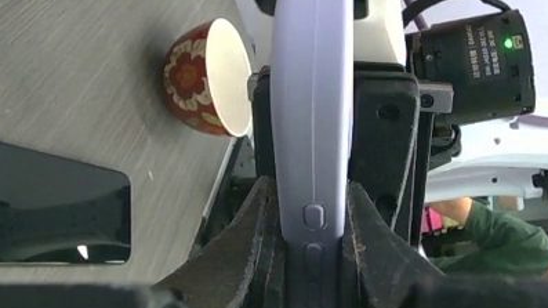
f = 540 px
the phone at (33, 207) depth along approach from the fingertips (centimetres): 9
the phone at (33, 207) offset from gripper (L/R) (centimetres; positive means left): 17
